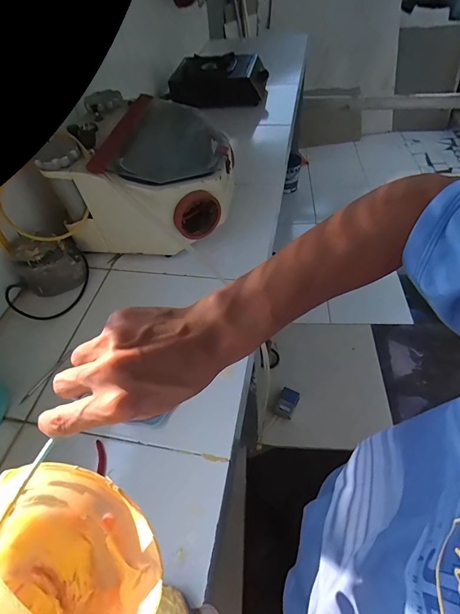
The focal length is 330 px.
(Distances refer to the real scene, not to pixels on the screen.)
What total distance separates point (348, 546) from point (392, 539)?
6.9 centimetres

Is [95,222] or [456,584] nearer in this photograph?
[456,584]

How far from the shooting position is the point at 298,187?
232.9cm

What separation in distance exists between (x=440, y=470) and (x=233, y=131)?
1.631 m

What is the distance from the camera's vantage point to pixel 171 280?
0.826 meters

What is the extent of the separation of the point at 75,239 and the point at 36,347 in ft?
0.978

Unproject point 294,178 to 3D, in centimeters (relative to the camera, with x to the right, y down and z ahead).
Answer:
(45.2, -89.8, 231.0)

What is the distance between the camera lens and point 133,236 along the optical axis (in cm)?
80.1

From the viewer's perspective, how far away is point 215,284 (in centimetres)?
80.9

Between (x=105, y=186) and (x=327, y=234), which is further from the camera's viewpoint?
(x=105, y=186)

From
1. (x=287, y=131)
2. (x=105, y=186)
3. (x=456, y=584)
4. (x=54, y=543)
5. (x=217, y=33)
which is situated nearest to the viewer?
(x=456, y=584)

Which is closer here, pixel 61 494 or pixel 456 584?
pixel 456 584

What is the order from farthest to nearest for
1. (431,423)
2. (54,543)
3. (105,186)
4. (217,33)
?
(217,33), (105,186), (431,423), (54,543)

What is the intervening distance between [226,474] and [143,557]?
0.298 metres

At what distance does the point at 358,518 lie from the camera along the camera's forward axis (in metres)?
0.355

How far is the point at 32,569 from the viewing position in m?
0.254

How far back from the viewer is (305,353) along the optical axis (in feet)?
5.016

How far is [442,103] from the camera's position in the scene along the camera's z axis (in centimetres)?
219.9

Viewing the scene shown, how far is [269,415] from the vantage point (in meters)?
1.369

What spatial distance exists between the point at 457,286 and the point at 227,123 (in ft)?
5.117

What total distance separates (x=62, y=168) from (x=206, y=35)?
1.773 m

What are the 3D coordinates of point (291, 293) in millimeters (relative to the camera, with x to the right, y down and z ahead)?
(50, -11, 266)

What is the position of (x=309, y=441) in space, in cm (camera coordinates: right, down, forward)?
(32.4, 55.0, 134.8)
